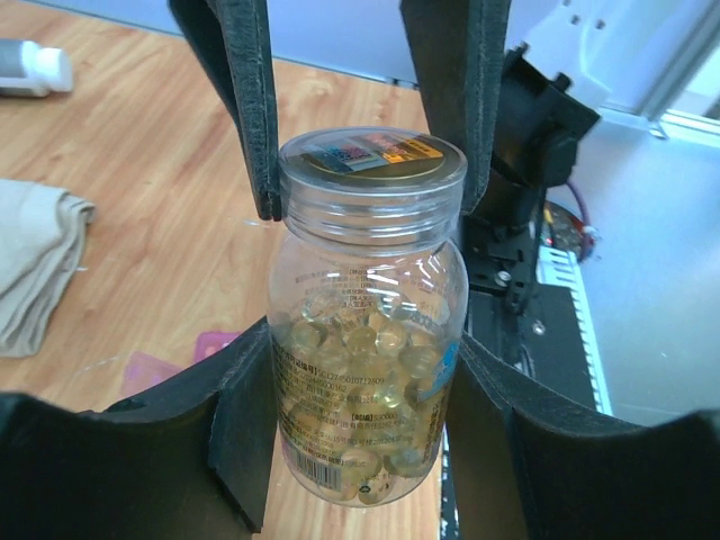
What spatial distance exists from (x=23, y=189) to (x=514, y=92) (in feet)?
1.241

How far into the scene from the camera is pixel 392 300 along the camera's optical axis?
0.092 meters

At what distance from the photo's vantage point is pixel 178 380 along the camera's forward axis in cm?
8.9

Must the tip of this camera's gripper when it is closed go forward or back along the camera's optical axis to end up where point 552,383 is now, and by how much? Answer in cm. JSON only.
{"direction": "forward", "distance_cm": 18.2}

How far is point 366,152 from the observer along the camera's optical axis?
88 millimetres

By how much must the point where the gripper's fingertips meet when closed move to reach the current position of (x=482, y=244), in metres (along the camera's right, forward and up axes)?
(0.105, 0.249, 0.045)

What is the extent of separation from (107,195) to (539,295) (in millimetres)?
388

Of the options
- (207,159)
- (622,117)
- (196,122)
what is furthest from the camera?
(622,117)

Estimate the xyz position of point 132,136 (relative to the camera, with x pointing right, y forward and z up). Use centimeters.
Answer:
(-23.3, 43.2, 13.6)

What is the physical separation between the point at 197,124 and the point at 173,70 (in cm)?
11.4

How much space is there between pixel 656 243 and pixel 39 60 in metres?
0.646

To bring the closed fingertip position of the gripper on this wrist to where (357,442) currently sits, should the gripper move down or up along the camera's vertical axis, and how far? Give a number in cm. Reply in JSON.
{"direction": "down", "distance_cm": 2.1}

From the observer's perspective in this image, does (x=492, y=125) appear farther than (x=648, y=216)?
No

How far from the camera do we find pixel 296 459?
0.376 ft

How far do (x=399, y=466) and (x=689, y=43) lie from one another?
696mm

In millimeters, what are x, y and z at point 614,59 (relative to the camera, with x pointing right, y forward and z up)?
(168, 294, 146)

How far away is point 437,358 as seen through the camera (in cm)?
10.1

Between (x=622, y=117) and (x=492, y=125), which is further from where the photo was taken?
(x=622, y=117)

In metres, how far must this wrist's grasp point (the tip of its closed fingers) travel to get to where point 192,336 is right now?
0.205

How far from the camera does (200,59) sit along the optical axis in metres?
0.112

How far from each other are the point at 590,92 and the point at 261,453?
315 mm

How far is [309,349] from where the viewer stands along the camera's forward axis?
0.320ft

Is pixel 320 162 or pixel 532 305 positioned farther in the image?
pixel 532 305

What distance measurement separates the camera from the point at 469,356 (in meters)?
0.111

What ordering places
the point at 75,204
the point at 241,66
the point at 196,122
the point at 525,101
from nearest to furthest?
the point at 241,66 < the point at 525,101 < the point at 75,204 < the point at 196,122

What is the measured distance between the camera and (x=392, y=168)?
0.272 ft

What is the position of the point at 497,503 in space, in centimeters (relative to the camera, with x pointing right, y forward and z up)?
(2.4, 8.1, -4.3)
